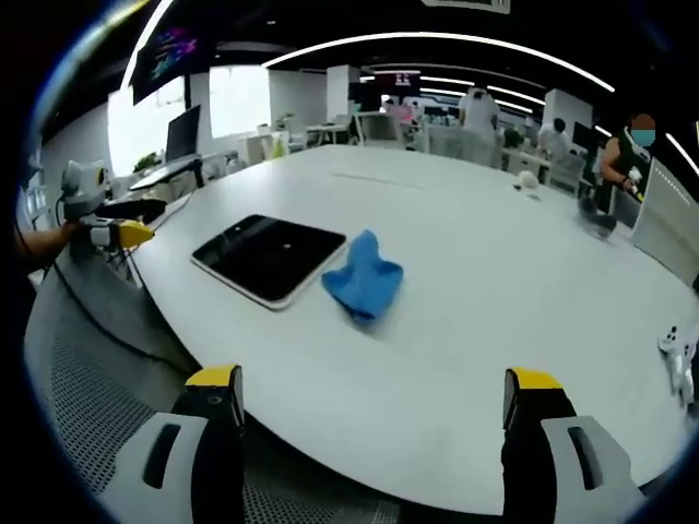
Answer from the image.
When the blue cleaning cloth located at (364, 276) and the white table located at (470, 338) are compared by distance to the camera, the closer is the white table.
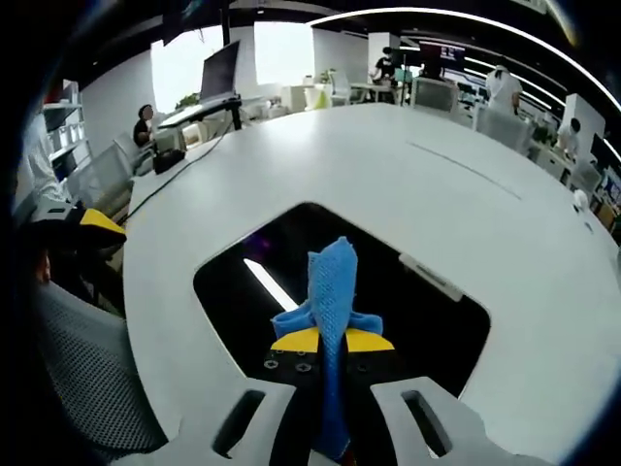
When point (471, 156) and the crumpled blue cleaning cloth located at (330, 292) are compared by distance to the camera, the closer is the crumpled blue cleaning cloth located at (330, 292).
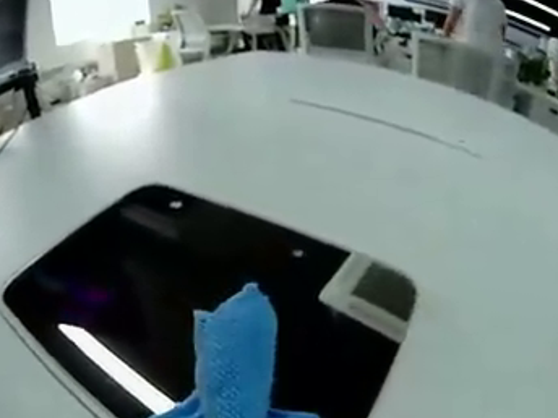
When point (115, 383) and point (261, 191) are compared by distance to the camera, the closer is point (115, 383).
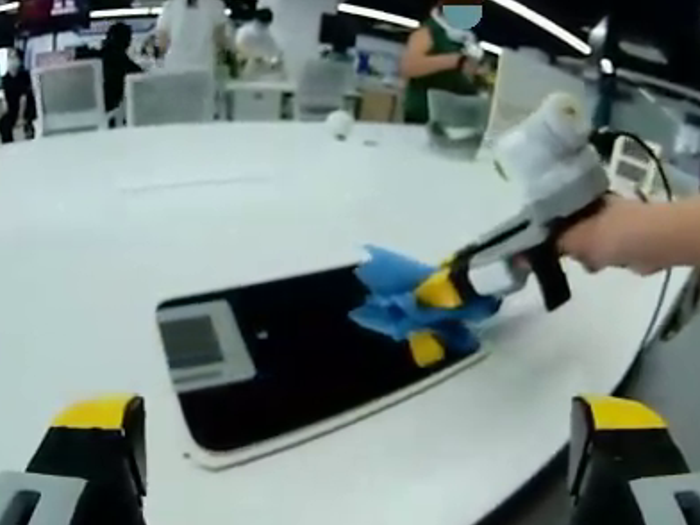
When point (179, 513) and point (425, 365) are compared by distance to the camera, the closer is point (179, 513).
